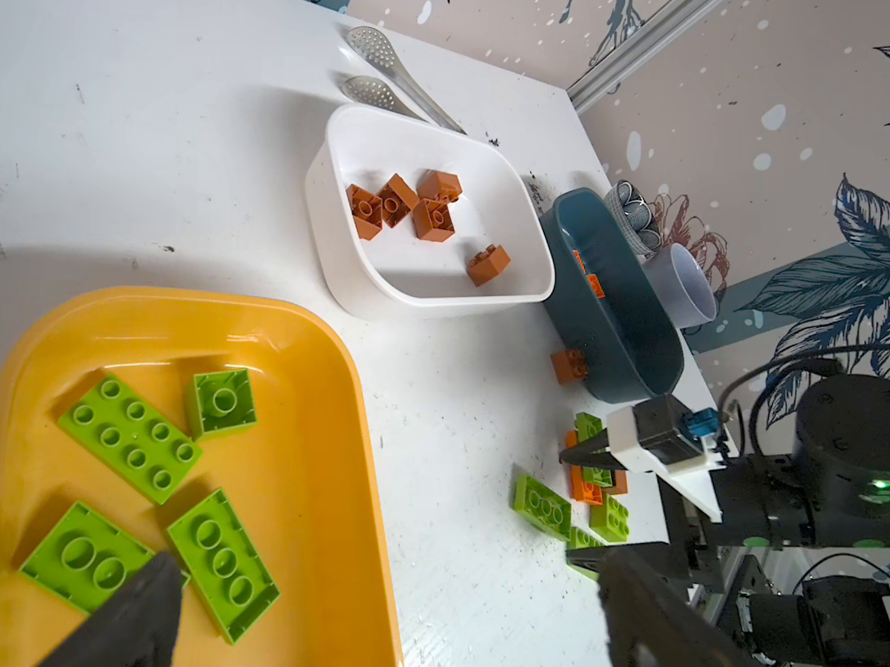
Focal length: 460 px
longest side of the small green brick at pixel (114, 423): 62 millimeters
depth to the small green brick at pixel (114, 423): 234 millimeters
